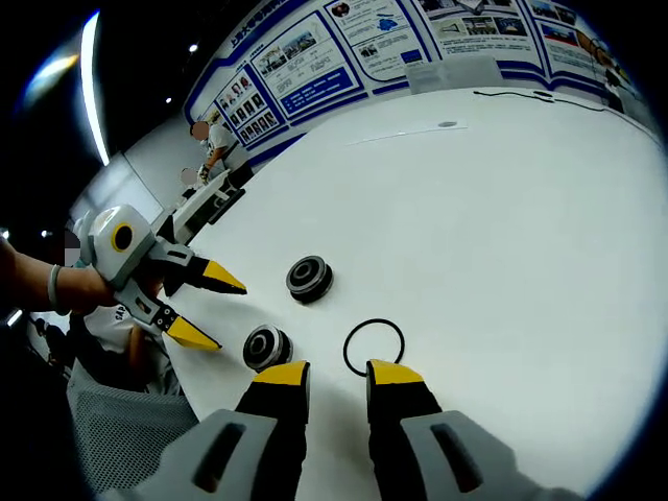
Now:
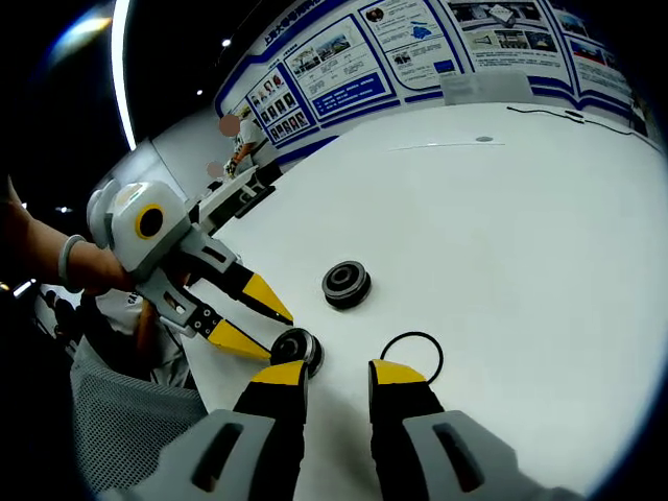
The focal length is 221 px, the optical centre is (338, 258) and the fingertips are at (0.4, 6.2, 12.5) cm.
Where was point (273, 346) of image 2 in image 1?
[245, 343]
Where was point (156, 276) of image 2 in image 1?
[129, 285]
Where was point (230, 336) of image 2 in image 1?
[185, 330]
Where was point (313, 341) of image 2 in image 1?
[280, 335]
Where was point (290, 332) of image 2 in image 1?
[259, 329]
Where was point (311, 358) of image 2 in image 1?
[280, 352]
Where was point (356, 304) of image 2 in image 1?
[319, 297]
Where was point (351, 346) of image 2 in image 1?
[316, 337]
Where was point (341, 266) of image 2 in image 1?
[303, 262]
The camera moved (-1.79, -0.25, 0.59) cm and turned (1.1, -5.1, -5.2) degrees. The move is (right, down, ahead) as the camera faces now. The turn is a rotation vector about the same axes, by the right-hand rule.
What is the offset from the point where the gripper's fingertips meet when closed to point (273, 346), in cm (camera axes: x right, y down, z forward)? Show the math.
In image 1: (245, 343)
Lens distortion: too large to triangulate
Estimated depth ~ 16.5 cm
Right of the camera ~ -5.2 cm
Down from the camera ~ 7.2 cm
Offset = (right, down, depth) - fingertips = (-5.2, 7.2, 16.5) - (0.4, 6.2, 12.5) = (-5.6, 1.0, 4.0) cm
Between the fingers? no
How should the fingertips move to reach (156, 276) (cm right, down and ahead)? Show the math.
In image 1: (129, 285)
Lens distortion: too large to triangulate
Estimated depth ~ 14.0 cm
Right of the camera ~ -15.4 cm
Down from the camera ~ 1.5 cm
Offset = (right, down, depth) - fingertips = (-15.4, 1.5, 14.0) - (0.4, 6.2, 12.5) = (-15.8, -4.7, 1.5) cm
Between the fingers? no
